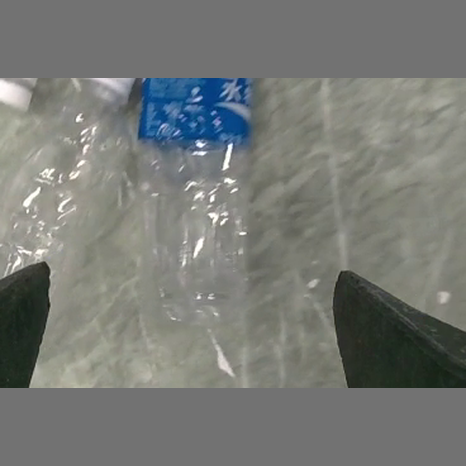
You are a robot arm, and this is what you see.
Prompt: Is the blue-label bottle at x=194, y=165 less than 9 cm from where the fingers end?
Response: no

